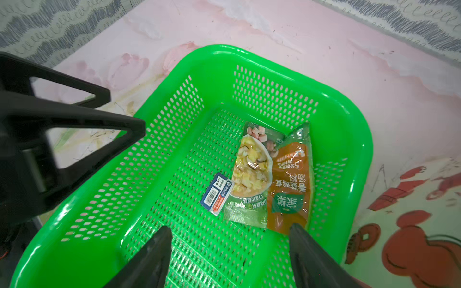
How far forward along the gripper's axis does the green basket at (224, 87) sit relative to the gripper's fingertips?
8.9 inches
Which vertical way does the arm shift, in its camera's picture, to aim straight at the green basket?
up
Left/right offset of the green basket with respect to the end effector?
0.3 inches left
